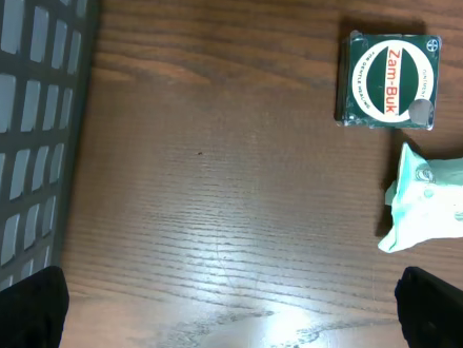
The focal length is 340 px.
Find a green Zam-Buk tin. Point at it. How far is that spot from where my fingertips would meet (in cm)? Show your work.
Where the fingertips would meet: pixel (224, 287), depth: about 9.5 cm
Green Zam-Buk tin: pixel (388, 66), depth: about 23.1 cm
Ahead = object depth - fingertip depth = 23.1 - 9.5 = 13.6 cm
Right of the fingertips: about 11.0 cm
Down from the fingertips: about -10.1 cm
Distance = sqrt(ahead^2 + right^2 + down^2) = sqrt(13.6^2 + 11.0^2 + (-10.1)^2) = 20.2 cm
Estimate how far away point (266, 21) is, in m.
0.257
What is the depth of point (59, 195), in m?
0.252
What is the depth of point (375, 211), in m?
0.268
